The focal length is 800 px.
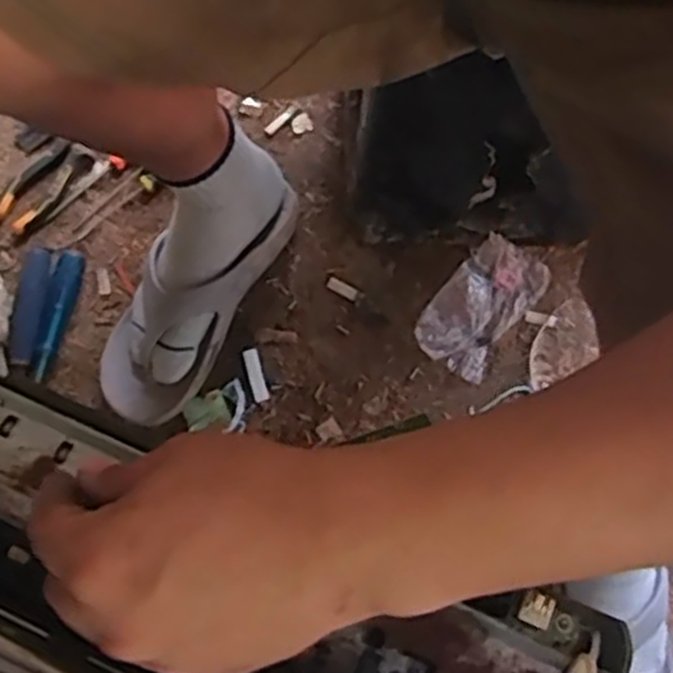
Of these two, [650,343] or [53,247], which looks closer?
[650,343]

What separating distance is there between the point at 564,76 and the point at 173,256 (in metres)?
0.430

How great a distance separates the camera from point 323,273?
0.800m

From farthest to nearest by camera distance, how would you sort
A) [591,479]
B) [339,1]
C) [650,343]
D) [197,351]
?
1. [197,351]
2. [339,1]
3. [650,343]
4. [591,479]

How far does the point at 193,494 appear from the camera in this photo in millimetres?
250

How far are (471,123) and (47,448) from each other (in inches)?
23.24

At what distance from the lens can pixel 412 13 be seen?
0.444 m

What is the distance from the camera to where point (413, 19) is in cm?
44.9

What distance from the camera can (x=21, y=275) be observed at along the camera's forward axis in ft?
2.614

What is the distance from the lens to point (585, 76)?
14.62 inches

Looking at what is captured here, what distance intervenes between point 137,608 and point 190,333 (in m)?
0.499

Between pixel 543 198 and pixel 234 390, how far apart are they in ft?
1.144

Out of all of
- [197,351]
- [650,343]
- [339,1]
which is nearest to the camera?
[650,343]

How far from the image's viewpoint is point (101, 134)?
0.471 m

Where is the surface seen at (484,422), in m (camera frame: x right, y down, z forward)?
(0.045, 0.026, 0.243)

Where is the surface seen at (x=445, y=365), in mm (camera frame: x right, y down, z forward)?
(106, 28, 777)

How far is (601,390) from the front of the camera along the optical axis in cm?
24.5

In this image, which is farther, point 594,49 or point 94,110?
point 94,110

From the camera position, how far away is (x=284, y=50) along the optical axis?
0.431 m

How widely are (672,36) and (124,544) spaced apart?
1.016 ft

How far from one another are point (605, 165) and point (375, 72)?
16.6cm

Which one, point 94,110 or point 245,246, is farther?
point 245,246

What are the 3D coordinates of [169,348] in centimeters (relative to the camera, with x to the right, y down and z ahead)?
(-15.2, 1.1, 72.3)
